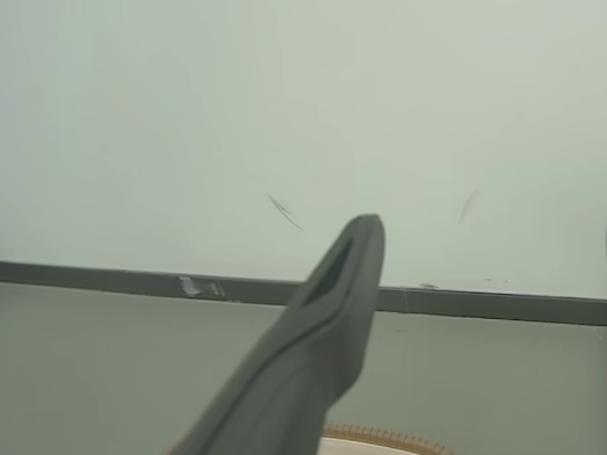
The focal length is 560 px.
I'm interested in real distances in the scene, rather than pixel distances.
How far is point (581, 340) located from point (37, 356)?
0.78 m

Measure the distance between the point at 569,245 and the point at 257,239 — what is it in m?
0.43

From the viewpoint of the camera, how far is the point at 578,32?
494 mm

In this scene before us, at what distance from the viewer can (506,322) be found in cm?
74.0

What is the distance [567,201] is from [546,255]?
8.4 centimetres

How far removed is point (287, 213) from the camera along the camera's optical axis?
0.79 m

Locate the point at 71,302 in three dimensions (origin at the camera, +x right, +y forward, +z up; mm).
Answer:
(-360, 1041, -119)

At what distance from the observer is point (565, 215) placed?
61.2 centimetres

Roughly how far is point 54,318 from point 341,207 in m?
0.53

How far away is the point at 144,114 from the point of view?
795 millimetres

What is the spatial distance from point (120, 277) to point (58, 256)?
11.4 cm

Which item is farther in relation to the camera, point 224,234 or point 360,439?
point 224,234

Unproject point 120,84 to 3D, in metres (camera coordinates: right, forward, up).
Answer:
(-0.219, 0.781, 0.180)

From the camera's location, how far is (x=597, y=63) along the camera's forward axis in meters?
0.50

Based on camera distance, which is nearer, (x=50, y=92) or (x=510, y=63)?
(x=510, y=63)

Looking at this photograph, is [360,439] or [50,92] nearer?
[360,439]

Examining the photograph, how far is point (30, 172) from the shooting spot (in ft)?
3.12

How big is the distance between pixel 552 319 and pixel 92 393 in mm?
621

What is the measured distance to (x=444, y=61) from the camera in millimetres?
575

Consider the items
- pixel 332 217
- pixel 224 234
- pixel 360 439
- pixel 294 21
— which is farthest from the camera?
pixel 224 234

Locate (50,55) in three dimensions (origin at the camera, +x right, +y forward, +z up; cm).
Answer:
(-30.6, 80.1, 21.7)

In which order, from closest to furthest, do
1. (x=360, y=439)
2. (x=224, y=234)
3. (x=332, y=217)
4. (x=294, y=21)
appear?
1. (x=360, y=439)
2. (x=294, y=21)
3. (x=332, y=217)
4. (x=224, y=234)

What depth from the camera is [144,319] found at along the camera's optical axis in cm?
95.5
